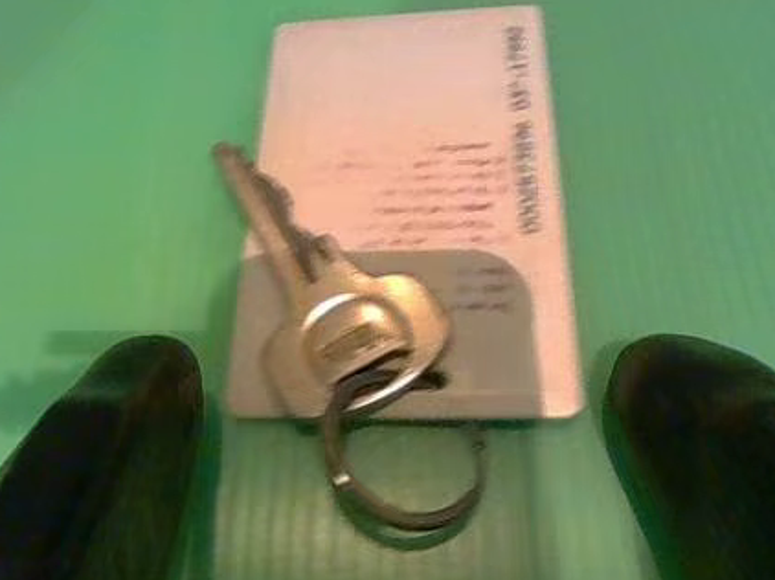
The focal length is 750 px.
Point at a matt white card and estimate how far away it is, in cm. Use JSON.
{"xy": [410, 134], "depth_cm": 12.2}
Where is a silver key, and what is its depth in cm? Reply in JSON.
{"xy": [351, 320], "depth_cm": 10.4}
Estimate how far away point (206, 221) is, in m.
0.122
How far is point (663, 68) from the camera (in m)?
0.127
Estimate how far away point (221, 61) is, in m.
0.136
